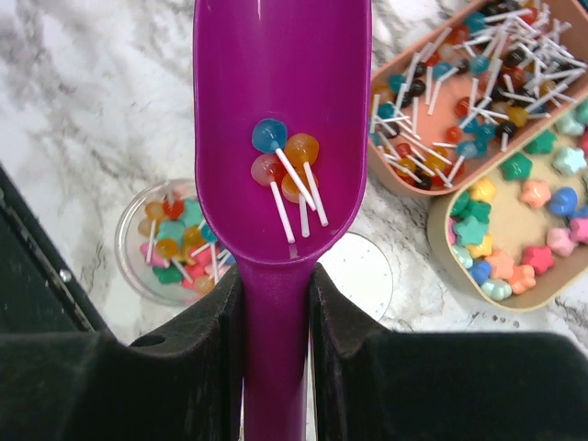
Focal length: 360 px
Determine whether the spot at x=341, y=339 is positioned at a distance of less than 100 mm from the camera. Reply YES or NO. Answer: YES.
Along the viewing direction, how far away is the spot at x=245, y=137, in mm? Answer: 141
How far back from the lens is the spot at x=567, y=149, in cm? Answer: 27.9
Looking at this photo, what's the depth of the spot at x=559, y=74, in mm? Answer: 267
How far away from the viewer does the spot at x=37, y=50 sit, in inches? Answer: 11.4
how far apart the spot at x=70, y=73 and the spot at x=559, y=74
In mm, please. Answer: 382
